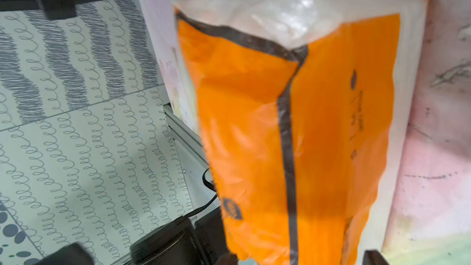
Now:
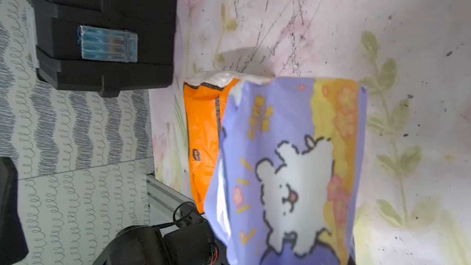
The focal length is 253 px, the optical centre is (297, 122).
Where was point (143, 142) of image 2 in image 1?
[148, 65]
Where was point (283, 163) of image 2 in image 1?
moved
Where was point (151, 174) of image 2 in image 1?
[167, 105]
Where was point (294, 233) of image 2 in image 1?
moved
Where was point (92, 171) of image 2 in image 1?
[93, 109]
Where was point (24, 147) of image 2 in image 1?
out of view
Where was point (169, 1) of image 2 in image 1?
out of view
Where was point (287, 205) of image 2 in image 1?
moved
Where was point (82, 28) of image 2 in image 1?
out of view
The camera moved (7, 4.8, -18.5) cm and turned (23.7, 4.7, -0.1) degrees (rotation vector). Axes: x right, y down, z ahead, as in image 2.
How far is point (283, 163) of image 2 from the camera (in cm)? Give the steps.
In image 1: it moved, so can't triangulate
Depth ~ 6.8 cm
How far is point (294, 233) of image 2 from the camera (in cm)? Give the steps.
In image 1: it moved, so can't triangulate
Depth ~ 6.5 cm
